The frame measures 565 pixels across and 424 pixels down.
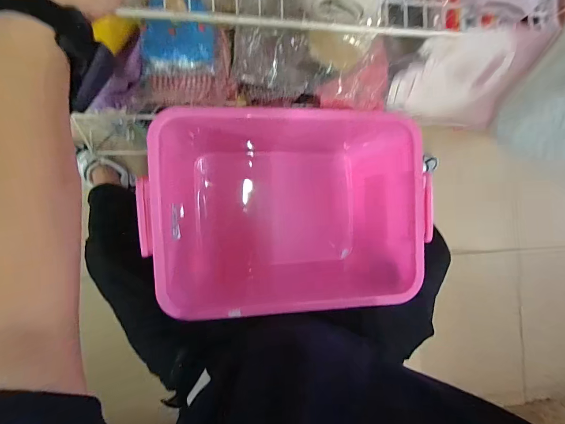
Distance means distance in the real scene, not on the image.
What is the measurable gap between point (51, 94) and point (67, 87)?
0.070ft

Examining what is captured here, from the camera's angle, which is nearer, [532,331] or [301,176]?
[301,176]

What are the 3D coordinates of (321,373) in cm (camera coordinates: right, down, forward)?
(6.0, 24.9, 45.3)

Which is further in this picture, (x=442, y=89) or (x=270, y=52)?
(x=270, y=52)

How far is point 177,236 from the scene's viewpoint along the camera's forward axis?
63.7cm

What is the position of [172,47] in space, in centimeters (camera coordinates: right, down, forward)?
(-22.7, -34.0, 60.9)

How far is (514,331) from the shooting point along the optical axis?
1.248 meters

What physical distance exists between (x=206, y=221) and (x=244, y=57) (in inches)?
19.18

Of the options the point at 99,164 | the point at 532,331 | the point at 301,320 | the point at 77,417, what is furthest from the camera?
the point at 532,331

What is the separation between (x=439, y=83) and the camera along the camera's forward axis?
244 mm

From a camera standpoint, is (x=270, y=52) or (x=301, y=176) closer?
(x=270, y=52)

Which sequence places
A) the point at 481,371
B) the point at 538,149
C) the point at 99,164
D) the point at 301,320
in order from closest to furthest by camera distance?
1. the point at 538,149
2. the point at 301,320
3. the point at 99,164
4. the point at 481,371

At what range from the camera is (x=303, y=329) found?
492mm

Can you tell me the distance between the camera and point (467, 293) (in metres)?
1.395

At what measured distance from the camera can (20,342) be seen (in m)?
0.185

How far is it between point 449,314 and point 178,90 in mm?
1538

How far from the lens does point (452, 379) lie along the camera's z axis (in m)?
1.423

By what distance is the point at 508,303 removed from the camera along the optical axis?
1266mm

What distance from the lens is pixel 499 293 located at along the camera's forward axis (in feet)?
4.237

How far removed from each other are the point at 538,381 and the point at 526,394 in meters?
0.082

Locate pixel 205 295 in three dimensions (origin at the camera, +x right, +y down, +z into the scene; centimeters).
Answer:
(-18.5, 20.0, 70.6)

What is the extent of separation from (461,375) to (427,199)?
1263 millimetres

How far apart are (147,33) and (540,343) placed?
1677mm
